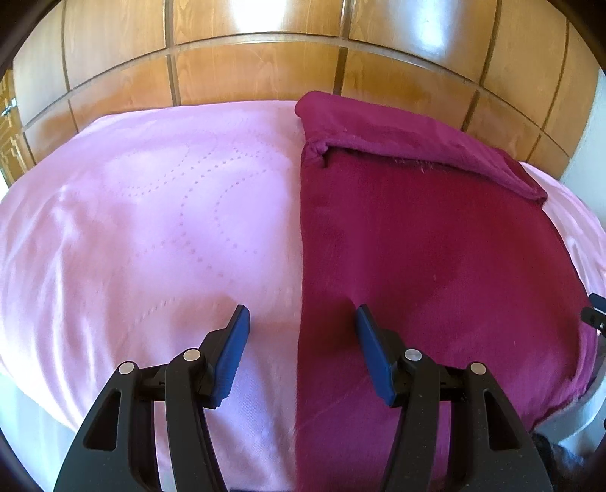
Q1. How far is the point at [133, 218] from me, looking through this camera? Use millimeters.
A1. 166 millimeters

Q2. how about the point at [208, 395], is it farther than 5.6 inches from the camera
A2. nope

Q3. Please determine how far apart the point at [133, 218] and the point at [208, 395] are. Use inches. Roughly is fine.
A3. 7 inches

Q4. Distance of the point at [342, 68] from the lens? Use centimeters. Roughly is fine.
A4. 38 centimeters

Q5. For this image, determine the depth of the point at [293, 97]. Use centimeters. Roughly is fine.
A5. 44 centimeters

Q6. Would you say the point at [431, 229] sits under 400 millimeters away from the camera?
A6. yep

